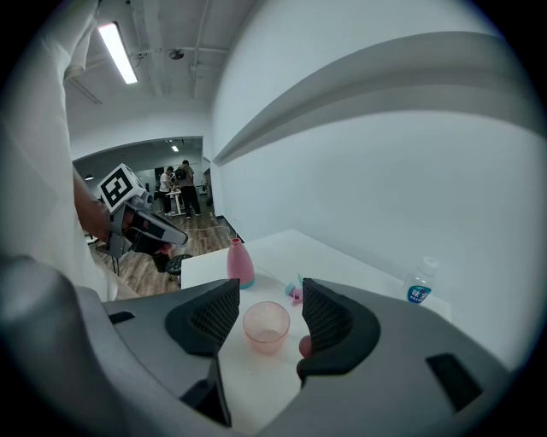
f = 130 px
Operator: does the camera sit more than 4.4 m from the spot at (216,119)
Yes or no?
Robot: no
Operator: what is distance between the cup located at (266,325) and the spot at (263,227)
No need to be exact.
Robot: 1.0 m
Operator: The cup located at (266,325) vs the spot at (214,141): is the first one nearer the camera? Yes or no?
Robot: yes
Operator: Let me know the depth of the spot at (208,140). No need to be exact.
Robot: 2.7 m
Operator: For the spot at (210,249) and the spot at (263,227), how much farther from the camera is the first? No need to be exact.
Robot: 0.7 m
